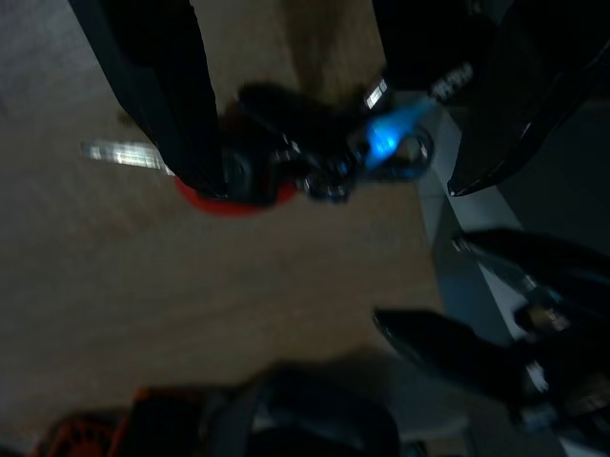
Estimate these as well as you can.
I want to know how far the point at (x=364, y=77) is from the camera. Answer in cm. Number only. 13.3
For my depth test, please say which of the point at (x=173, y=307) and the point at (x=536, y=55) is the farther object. point at (x=173, y=307)
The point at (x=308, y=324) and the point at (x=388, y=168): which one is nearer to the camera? point at (x=388, y=168)
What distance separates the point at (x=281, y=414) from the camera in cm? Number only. 27.2
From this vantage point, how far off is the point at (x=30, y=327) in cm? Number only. 24.9
